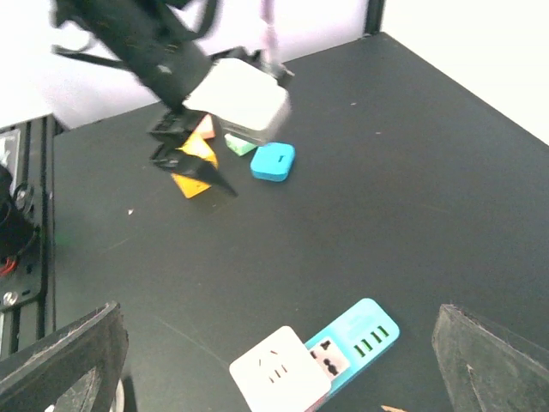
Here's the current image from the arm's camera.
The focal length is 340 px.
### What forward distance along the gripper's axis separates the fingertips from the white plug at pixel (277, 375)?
Something like 10.4cm.

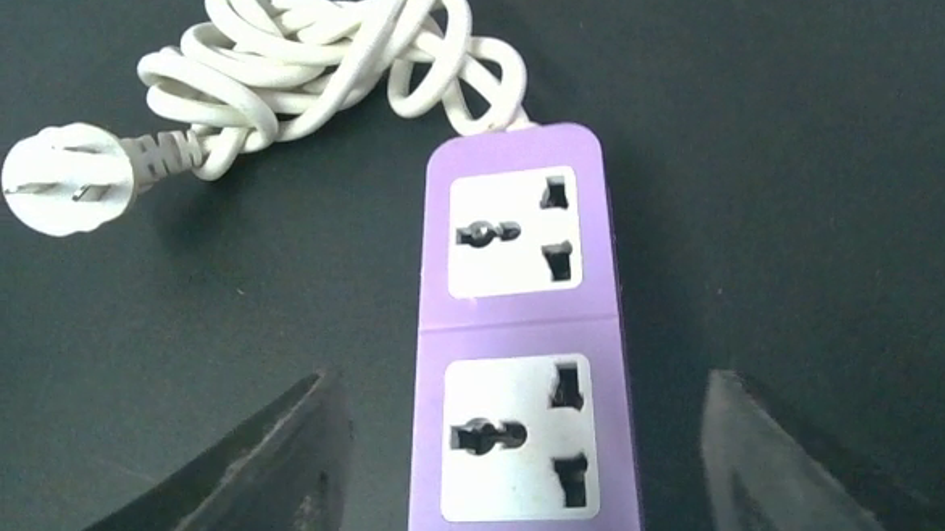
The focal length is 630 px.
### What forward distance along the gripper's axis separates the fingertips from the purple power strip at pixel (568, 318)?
Something like 5.0cm.

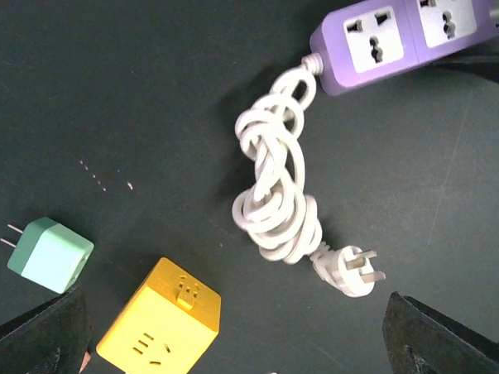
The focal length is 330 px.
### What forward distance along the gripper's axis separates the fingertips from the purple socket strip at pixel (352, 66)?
Something like 16.0cm.

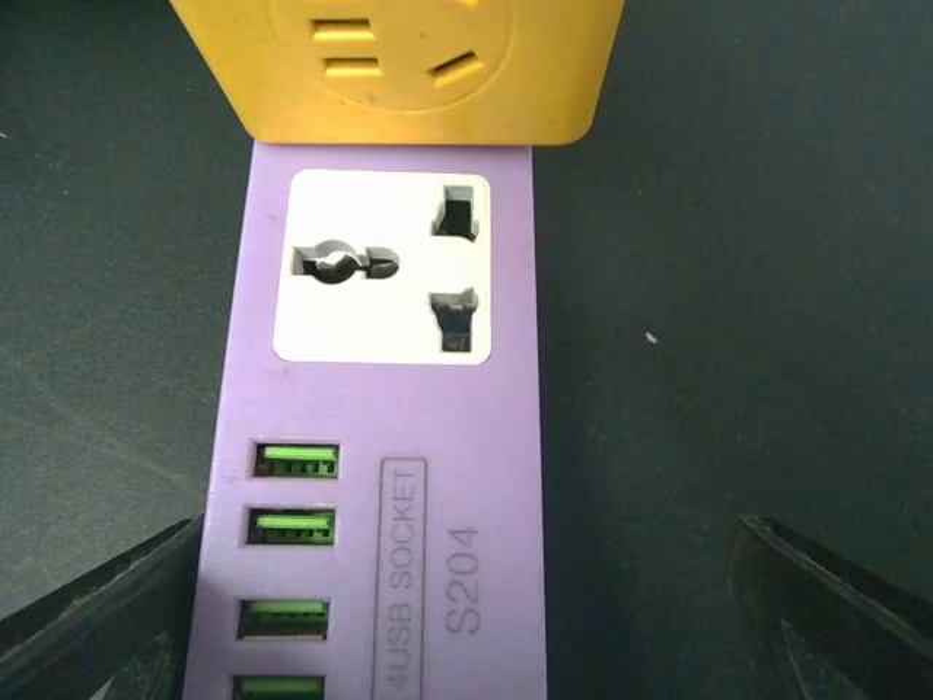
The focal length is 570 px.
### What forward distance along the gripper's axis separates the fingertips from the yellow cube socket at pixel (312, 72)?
Something like 1.6cm.

